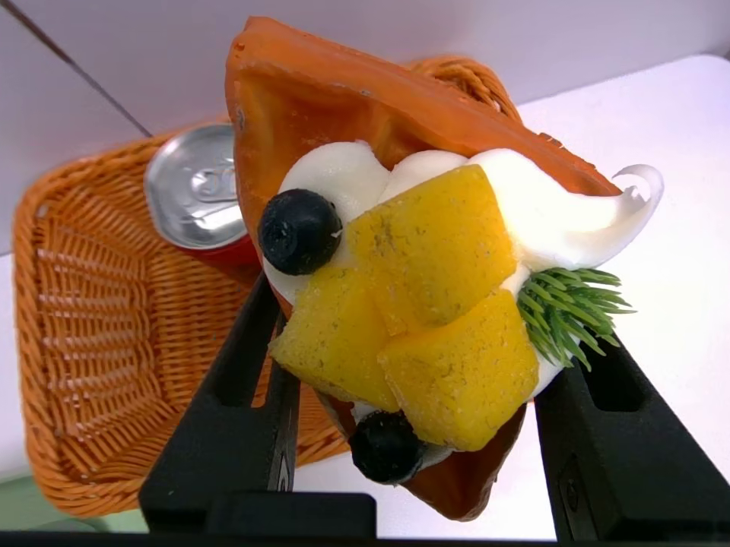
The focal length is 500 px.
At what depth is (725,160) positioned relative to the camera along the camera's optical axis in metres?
0.34

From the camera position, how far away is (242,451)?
0.08m

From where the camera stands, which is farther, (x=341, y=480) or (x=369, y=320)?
(x=341, y=480)

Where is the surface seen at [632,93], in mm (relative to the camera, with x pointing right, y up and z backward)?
(198, 133, -364)

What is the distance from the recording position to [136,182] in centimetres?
31.2

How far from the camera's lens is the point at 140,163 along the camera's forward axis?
11.84 inches

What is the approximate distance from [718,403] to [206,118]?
0.36 metres

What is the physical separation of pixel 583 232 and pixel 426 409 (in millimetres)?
39

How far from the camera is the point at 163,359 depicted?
0.34 metres

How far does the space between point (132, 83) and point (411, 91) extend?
0.715 ft

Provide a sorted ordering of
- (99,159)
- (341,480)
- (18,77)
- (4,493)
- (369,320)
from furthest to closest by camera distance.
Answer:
(4,493) → (341,480) → (99,159) → (18,77) → (369,320)

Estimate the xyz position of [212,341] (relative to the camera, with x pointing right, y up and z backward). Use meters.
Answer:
(-0.105, -0.047, -0.341)

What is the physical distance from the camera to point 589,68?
1.148ft

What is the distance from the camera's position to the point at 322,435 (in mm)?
238

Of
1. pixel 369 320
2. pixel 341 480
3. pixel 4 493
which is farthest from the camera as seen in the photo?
pixel 4 493

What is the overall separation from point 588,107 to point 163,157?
0.31m

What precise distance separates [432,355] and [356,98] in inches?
1.93

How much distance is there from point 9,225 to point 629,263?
43.4 centimetres

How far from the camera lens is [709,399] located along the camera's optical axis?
305mm

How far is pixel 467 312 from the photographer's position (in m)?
0.07

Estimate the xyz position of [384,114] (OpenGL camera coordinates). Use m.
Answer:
(0.003, 0.028, -0.088)

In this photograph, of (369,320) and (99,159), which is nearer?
(369,320)

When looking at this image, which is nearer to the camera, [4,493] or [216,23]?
[216,23]
